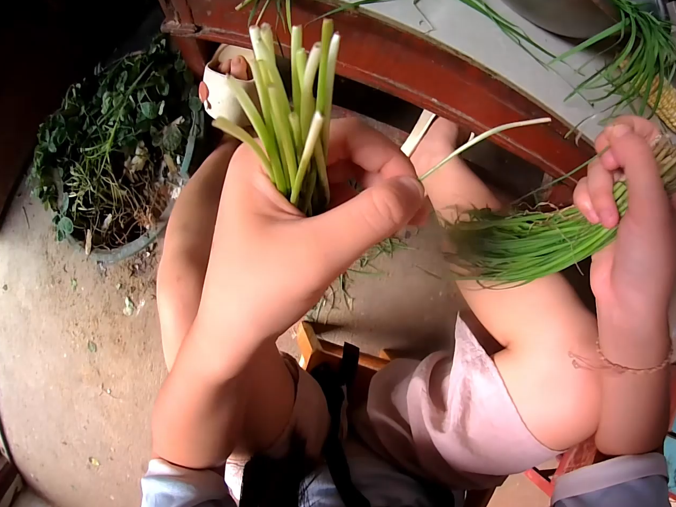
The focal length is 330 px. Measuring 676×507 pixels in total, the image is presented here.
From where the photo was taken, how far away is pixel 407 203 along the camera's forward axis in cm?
10.9

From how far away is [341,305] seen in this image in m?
0.803

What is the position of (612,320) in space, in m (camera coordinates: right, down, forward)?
(0.152, 0.038, 0.135)

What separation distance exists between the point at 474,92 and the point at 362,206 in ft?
0.927

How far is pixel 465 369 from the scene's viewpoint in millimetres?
296

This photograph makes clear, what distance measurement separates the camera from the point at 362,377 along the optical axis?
0.535m

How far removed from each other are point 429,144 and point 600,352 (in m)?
0.390

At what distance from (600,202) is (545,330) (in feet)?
0.524

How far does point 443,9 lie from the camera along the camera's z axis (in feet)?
0.942

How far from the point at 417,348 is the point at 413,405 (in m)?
0.525

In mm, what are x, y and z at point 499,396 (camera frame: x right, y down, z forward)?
(145, 136, 260)

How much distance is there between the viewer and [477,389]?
0.915 feet

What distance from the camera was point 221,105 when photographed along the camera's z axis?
1.425 feet

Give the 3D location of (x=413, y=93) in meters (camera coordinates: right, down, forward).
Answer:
(0.078, -0.189, 0.348)

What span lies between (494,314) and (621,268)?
21.2cm

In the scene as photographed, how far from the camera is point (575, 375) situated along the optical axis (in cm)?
20.2

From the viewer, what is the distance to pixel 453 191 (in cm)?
41.6

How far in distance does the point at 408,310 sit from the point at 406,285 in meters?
0.065
